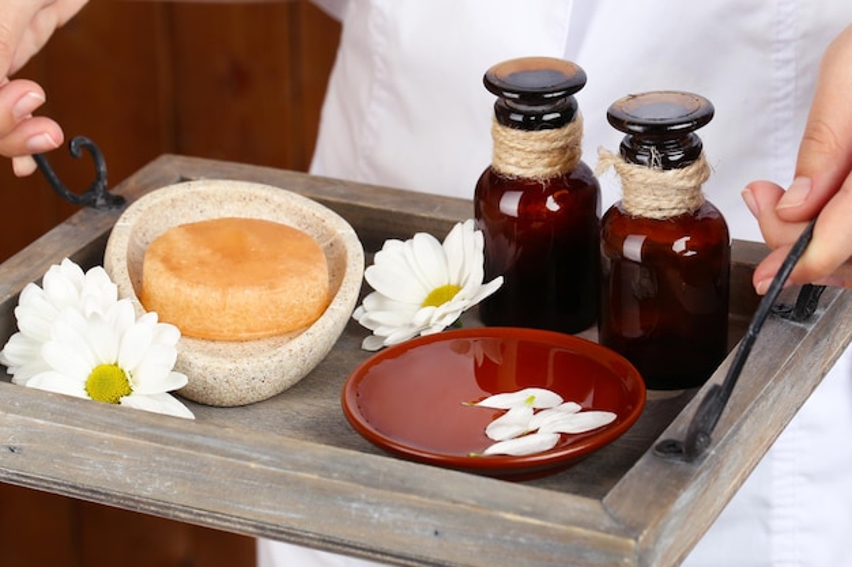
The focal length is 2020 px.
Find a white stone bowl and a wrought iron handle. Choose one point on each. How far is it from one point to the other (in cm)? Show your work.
White stone bowl: at (242, 356), depth ≈ 86.3 cm
Wrought iron handle: at (742, 354), depth ≈ 76.1 cm
Difference in the image plane ≈ 19.7 cm
Depth difference = 86.3 - 76.1 = 10.2 cm
Straight-line distance = sqrt(difference in the image plane^2 + depth difference^2) = sqrt(19.7^2 + 10.2^2) = 22.2 cm
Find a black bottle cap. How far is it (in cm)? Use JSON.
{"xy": [535, 91], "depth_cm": 86.8}
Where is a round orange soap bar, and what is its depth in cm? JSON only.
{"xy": [234, 279], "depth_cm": 88.9}
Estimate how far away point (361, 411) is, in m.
0.823
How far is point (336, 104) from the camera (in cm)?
115.5
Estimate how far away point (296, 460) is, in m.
0.775
